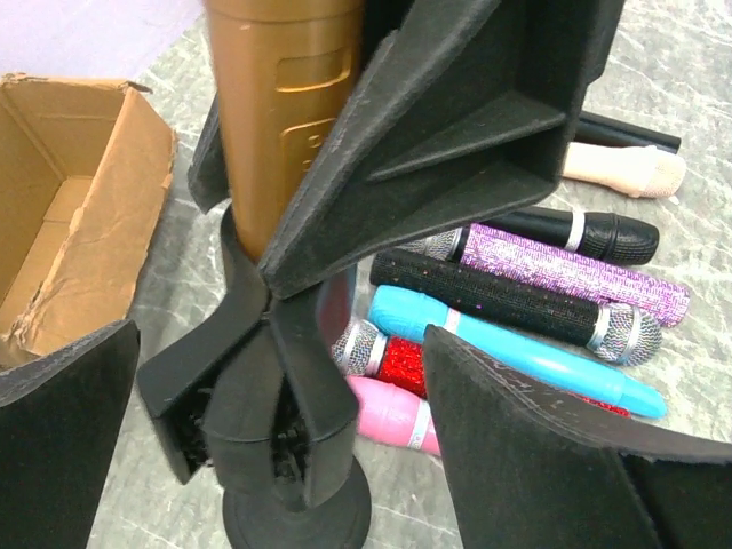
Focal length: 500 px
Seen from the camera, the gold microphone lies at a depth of 10.4 centimeters.
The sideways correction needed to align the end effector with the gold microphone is 0.3 centimeters to the right.
